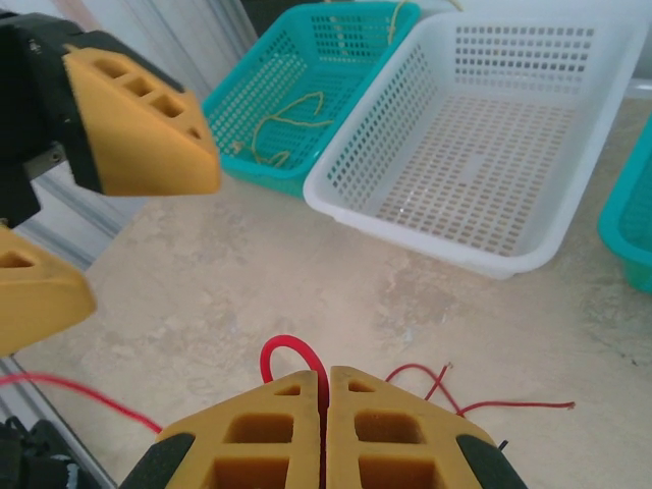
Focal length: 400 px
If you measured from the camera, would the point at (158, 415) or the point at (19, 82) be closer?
point at (19, 82)
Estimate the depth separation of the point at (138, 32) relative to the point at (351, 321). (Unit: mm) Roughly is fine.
225
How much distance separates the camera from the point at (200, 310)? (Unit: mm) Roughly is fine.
550
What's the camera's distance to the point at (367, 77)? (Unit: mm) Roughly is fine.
525
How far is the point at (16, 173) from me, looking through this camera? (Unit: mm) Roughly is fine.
151
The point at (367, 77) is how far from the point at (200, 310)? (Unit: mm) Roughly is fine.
384
